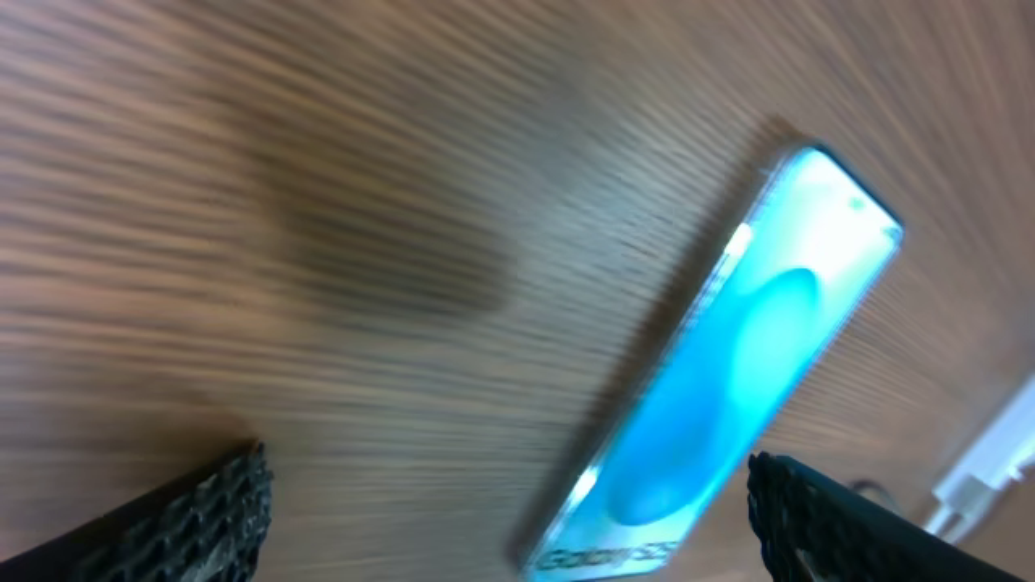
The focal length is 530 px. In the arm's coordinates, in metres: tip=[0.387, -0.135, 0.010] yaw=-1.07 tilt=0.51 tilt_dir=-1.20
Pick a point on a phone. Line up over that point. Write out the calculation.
Phone: at (814, 241)
Spot straight below the gripper: (459, 396)
Gap right in the image: about 0.099 m
Gap up in the image: about 0.020 m
Image right, in the arm's axes = (cos(yaw), sin(yaw)) = (cos(-1.07), sin(-1.07)) = (0.480, -0.877)
Image up, in the arm's axes = (-sin(yaw), cos(yaw)) = (0.877, 0.480)
Move = gap right * image right + gap up * image up = 0.099 * (0.480, -0.877) + 0.020 * (0.877, 0.480) = (0.065, -0.077) m
New position = tip + move = (0.387, -0.135) + (0.065, -0.077) = (0.452, -0.212) m
Length of the move = sqrt(0.065^2 + (-0.077)^2) = 0.101 m
Lined up before the move (within 0.02 m)? 0.101 >= 0.02, so no
